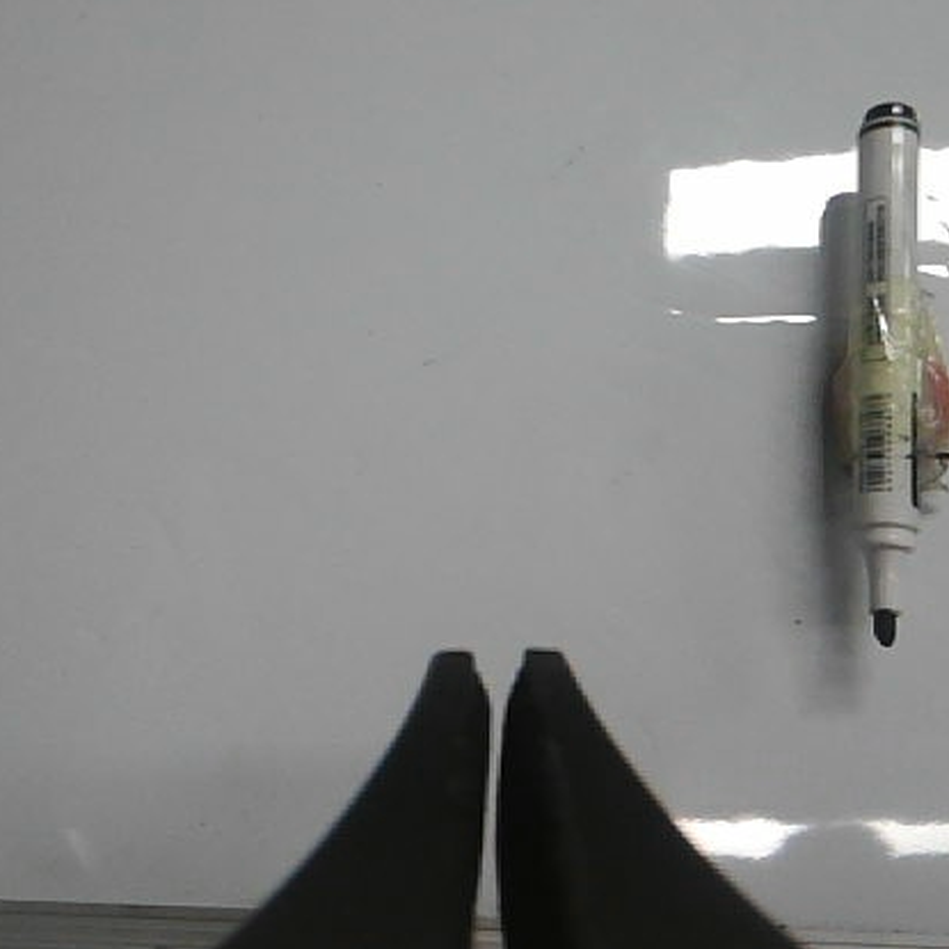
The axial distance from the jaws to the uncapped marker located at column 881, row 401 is 14.2 cm.
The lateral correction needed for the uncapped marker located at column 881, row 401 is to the right.
